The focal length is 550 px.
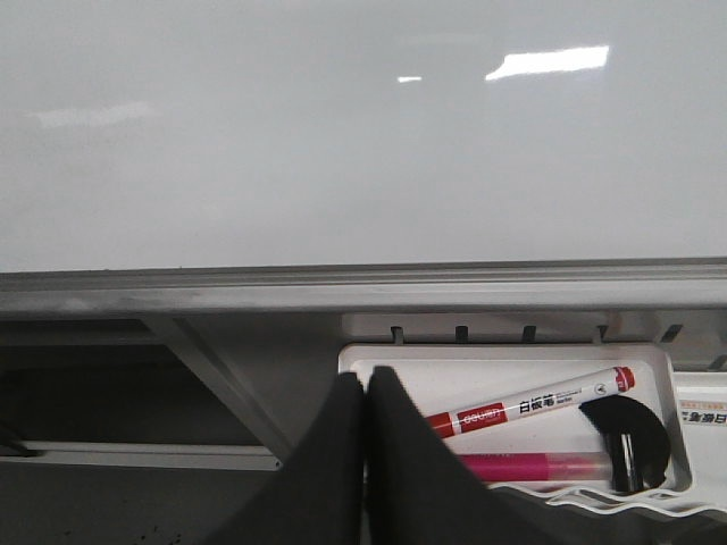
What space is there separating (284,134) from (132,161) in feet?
0.209

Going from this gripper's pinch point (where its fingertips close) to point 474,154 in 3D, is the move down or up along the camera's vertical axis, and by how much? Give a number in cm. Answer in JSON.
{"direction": "up", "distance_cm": 7.1}

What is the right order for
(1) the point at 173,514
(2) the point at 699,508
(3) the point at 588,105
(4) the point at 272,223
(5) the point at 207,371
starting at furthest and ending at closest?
(1) the point at 173,514 > (5) the point at 207,371 > (2) the point at 699,508 > (4) the point at 272,223 > (3) the point at 588,105

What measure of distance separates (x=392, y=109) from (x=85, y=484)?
45.58 inches

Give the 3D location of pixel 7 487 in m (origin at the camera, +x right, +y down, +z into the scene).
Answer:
(-0.713, 0.449, 1.105)

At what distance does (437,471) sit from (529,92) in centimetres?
15.4

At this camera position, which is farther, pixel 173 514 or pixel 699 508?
pixel 173 514

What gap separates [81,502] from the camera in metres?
1.079

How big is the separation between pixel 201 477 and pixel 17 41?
1016mm

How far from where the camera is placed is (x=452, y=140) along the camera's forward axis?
0.204m

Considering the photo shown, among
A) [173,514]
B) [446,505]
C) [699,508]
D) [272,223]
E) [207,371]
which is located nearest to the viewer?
[446,505]

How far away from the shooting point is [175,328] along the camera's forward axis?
0.342 metres

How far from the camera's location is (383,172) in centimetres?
21.1

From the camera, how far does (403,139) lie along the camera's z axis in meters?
0.206

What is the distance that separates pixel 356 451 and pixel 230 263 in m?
0.161

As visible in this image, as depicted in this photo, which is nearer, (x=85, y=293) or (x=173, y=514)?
(x=85, y=293)

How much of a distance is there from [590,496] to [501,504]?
28.6 centimetres

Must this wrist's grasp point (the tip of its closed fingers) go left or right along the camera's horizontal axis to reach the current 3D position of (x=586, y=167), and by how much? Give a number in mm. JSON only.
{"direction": "right", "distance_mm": 78}

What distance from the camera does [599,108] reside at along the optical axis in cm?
19.3

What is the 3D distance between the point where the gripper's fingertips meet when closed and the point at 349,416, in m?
0.027

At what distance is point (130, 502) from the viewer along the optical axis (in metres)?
1.068

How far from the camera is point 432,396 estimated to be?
351mm

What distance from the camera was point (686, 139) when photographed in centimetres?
19.3

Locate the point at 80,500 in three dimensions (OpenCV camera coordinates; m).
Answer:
(-0.554, 0.461, 1.081)

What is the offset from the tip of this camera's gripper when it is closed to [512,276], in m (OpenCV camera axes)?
(0.055, -0.026, 0.098)

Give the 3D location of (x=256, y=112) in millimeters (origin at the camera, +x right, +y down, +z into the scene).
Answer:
(-42, -55, 209)
